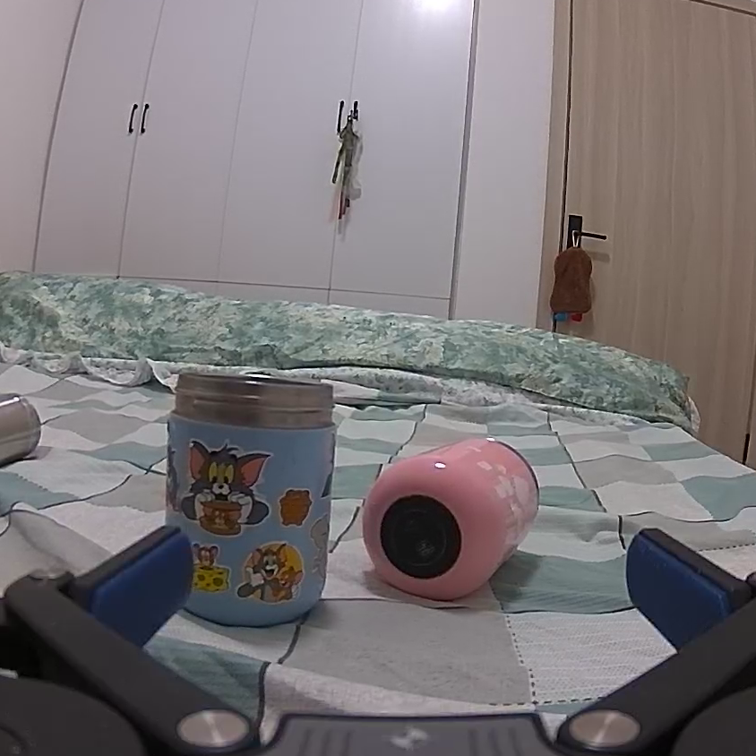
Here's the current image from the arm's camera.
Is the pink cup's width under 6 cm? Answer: no
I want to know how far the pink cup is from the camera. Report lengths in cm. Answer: approximately 33.0 cm
